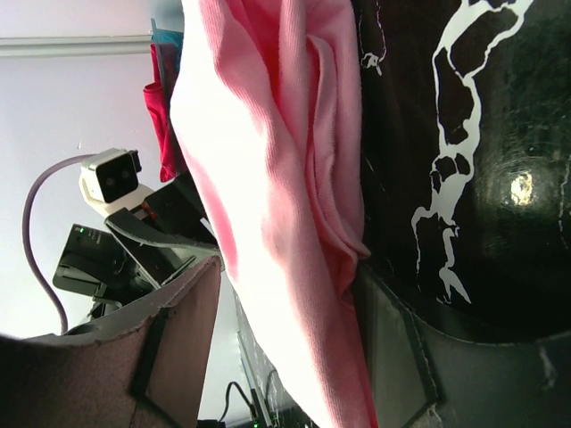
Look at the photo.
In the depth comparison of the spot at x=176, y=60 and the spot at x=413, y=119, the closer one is the spot at x=413, y=119.
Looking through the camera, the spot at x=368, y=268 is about 12.4 cm away.
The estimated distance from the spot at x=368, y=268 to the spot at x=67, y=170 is 80.3 cm.
